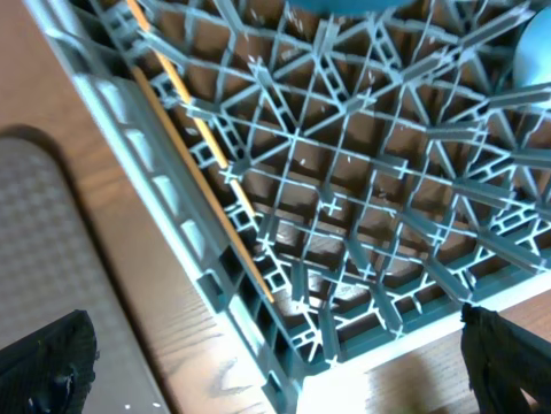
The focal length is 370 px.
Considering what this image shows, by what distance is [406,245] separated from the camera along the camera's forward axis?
0.35 m

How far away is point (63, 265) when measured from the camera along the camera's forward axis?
0.37 meters

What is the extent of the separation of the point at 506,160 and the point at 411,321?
16.6cm

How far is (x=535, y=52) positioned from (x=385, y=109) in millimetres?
111

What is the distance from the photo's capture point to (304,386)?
34.5 cm

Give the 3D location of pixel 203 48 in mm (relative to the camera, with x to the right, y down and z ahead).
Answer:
(-63, -138, 324)

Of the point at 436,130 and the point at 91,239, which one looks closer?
the point at 436,130

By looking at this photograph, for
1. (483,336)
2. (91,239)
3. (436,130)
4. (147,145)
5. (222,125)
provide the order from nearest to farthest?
(483,336) < (147,145) < (436,130) < (222,125) < (91,239)

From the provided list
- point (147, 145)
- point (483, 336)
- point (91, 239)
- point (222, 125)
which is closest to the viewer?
point (483, 336)

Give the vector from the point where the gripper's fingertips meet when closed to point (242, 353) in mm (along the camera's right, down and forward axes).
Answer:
(-23, 75, 183)

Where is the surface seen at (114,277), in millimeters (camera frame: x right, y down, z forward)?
(-165, 72, 379)

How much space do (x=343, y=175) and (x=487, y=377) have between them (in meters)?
0.27

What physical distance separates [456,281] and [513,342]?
274 mm

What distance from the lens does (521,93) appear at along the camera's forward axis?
0.27m

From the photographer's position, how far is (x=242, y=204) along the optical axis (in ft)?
1.10

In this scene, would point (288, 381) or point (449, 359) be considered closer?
point (288, 381)

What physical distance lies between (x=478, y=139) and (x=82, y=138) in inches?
14.09

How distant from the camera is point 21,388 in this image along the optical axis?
7.0 cm

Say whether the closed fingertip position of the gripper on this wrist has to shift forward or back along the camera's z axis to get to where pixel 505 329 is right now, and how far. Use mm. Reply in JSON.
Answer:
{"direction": "back", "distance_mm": 18}

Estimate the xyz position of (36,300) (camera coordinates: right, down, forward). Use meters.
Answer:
(-0.250, 0.098, 0.383)

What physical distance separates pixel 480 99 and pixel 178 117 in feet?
0.85

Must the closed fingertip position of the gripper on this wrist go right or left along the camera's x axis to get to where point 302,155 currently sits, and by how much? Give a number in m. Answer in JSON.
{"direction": "right", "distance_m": 0.026}

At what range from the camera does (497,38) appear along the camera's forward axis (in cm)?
29.9

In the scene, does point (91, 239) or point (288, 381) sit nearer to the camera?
point (288, 381)

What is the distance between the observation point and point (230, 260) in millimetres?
328

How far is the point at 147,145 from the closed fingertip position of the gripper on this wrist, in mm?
225

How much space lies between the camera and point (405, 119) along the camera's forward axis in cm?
31.8
